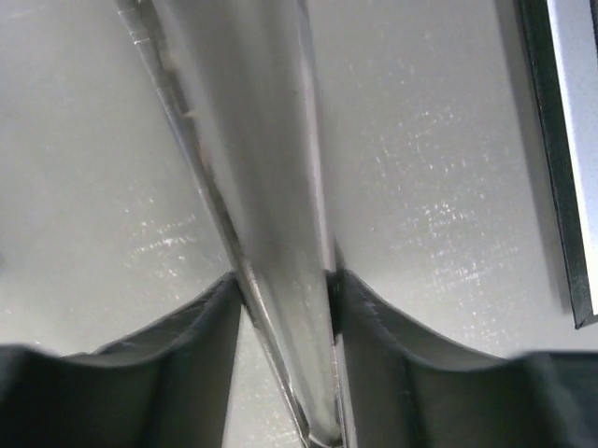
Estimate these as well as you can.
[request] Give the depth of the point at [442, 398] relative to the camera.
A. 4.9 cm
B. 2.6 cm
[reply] A
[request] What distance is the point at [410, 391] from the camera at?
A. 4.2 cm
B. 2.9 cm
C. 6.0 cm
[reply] C
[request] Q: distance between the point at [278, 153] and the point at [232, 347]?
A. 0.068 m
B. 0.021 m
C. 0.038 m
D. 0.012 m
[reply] A
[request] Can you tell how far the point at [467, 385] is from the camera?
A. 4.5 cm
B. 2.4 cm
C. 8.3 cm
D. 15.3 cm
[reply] A
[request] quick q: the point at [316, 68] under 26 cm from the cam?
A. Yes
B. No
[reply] A
